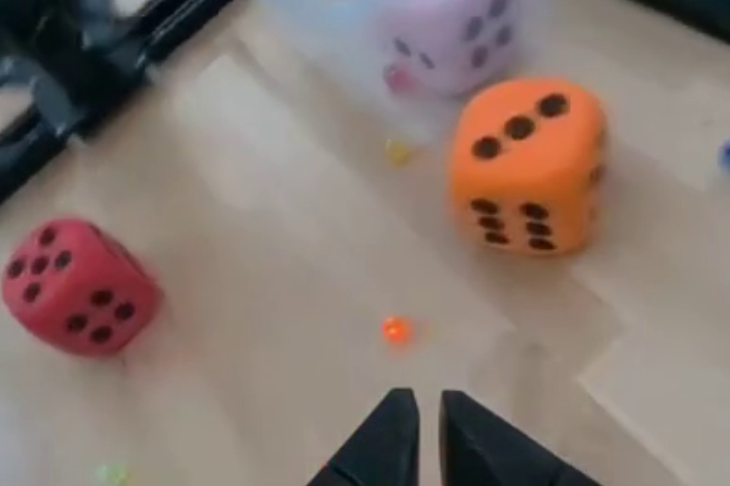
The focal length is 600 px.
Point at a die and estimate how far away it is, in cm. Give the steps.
Position in the image: (79, 292)
Opposite edges: (25, 238), (128, 342)
Span in the image = sqrt((128 - 25)**2 + (342 - 238)**2) = 146 px
Physical span ~ 10.8 cm
Distance = focal length * physical span / span in the image = 600 * 10.8 / 146 = 44.4 cm
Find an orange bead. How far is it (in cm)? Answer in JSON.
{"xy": [398, 332], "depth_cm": 39.3}
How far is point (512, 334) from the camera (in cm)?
37.2
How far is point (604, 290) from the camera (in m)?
0.36
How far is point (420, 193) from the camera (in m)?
0.44
